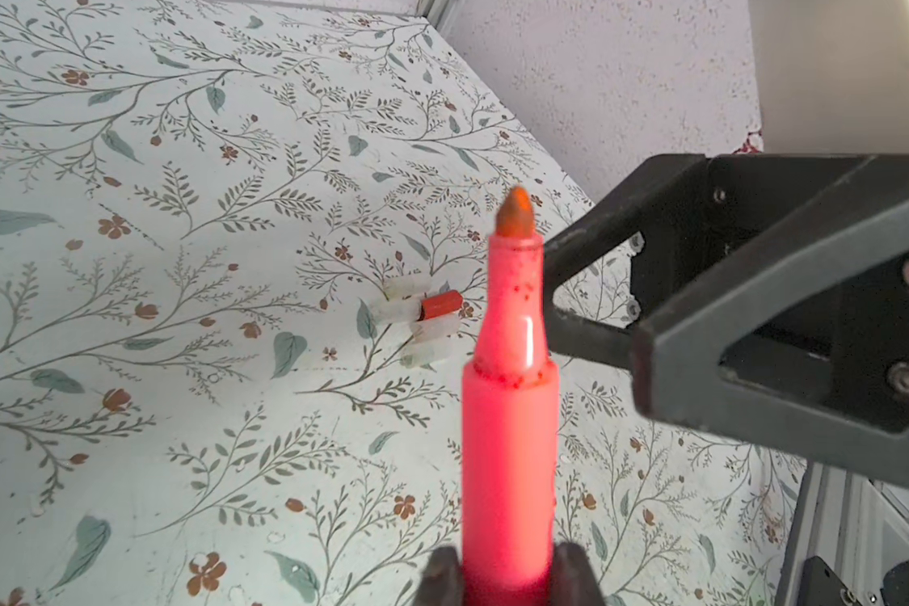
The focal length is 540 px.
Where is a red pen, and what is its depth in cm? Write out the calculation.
Pixel: (511, 372)
Edges: (462, 469), (555, 469)
Apparent size = 555 - 462 = 93 px
Real size ≈ 1.4 cm
Depth = focal length × real size / apparent size = 540 × 1.4 / 93 = 8.1 cm
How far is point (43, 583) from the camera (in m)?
0.222
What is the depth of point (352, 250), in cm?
42.3
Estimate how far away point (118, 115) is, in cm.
38.5
